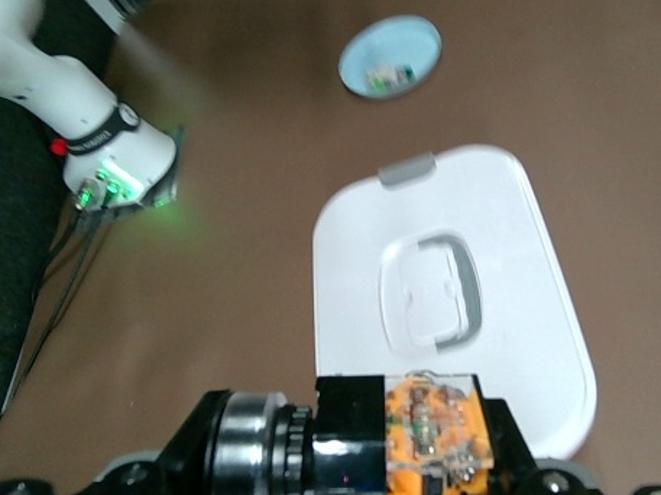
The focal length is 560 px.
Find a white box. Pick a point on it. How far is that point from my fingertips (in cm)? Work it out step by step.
Where the fingertips would meet: at (361, 421), depth ≈ 16.4 cm
White box: at (437, 287), depth ≈ 52.3 cm
Ahead = object depth - fingertip depth = 52.3 - 16.4 = 35.9 cm
Right of the fingertips ≈ 4.7 cm
Down from the fingertips ≈ 0.6 cm
Straight-line distance = √(ahead² + right² + down²) = √(35.9² + 4.7² + 0.6²) = 36.2 cm
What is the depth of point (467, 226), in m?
0.549
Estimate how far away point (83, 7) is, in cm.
143.3
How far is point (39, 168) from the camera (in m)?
1.092
